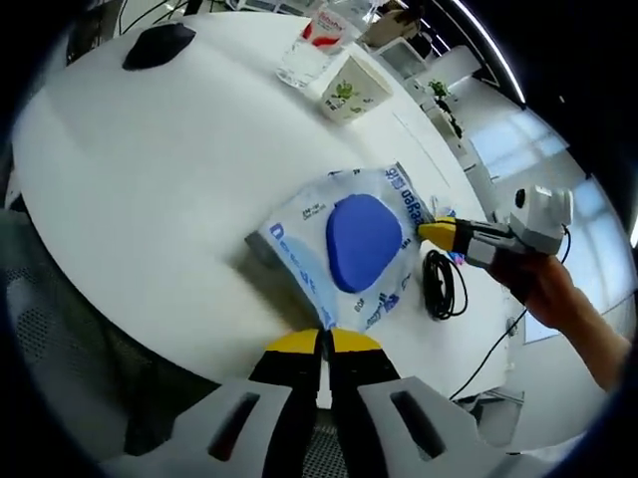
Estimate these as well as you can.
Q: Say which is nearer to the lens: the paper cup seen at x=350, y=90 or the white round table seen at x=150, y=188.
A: It looks like the white round table is nearer.
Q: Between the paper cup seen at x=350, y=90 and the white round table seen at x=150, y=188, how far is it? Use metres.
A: Roughly 0.217 metres in a straight line.
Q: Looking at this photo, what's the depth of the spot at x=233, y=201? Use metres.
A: 0.130 metres, roughly.
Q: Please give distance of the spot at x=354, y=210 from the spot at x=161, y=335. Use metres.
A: About 0.170 metres.
